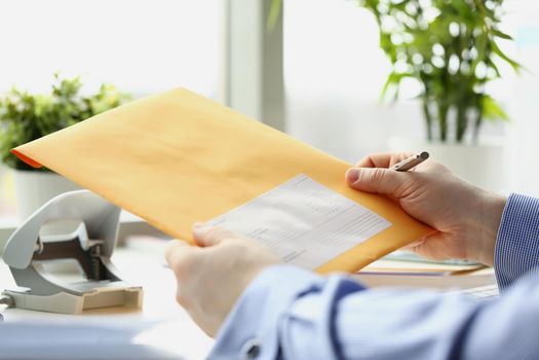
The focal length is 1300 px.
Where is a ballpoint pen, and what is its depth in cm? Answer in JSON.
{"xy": [411, 162], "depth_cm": 116.9}
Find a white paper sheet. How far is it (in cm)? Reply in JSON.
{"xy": [304, 221], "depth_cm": 106.4}
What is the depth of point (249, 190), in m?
1.084
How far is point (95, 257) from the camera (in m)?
1.258
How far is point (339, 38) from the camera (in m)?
1.864
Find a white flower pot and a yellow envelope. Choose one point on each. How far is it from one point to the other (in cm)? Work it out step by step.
White flower pot: pixel (463, 158), depth ≈ 171.5 cm
Yellow envelope: pixel (200, 167), depth ≈ 109.6 cm
Gap across the image ≈ 31.4 cm
Depth gap = 171.5 − 109.6 = 61.9 cm
Straight-line distance = √(gap across the image² + depth gap²) = √(31.4² + 61.9²) = 69.4 cm
